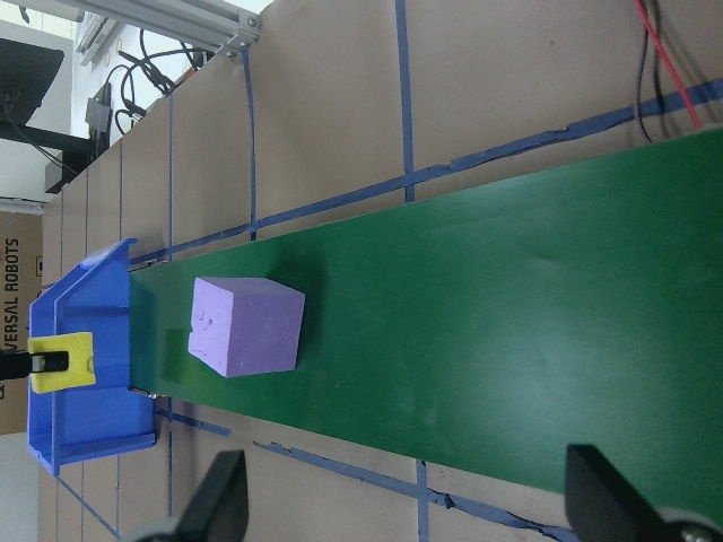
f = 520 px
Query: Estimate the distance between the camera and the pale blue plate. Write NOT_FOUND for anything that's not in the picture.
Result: NOT_FOUND
